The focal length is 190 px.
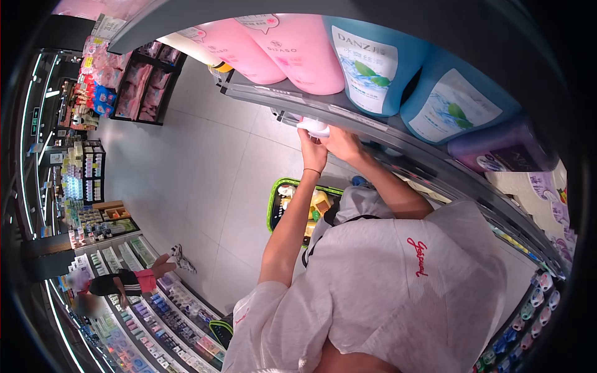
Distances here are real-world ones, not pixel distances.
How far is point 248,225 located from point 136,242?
216.1cm

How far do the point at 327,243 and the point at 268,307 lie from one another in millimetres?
178

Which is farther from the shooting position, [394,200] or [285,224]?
[285,224]

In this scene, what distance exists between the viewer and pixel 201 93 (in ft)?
5.953

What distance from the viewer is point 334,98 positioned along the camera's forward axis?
310 mm

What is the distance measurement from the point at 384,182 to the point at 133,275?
2.196 m

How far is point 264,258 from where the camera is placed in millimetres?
378

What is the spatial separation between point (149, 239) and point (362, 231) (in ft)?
10.844

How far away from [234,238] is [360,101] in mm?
1749

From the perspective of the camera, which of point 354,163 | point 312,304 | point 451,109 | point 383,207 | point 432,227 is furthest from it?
point 383,207

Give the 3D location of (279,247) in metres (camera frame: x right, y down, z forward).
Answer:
(-0.022, 0.131, 0.387)

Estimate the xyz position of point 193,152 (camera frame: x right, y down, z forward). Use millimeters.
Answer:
(-1087, -366, 1945)

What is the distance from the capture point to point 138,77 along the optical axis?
1.452 metres

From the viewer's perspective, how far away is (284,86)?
13.43 inches

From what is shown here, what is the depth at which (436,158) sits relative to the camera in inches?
9.82

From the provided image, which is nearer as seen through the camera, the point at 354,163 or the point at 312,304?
the point at 312,304

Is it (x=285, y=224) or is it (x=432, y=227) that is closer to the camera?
(x=432, y=227)

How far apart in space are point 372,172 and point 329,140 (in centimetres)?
11.9

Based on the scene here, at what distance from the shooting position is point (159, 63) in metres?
1.728

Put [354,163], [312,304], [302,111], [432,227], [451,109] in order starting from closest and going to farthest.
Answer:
[451,109] → [432,227] → [312,304] → [302,111] → [354,163]

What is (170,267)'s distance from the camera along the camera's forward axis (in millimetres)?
1784

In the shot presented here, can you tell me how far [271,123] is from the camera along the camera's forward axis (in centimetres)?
156.9

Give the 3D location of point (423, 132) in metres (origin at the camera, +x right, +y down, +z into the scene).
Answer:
(0.196, -0.077, 0.225)
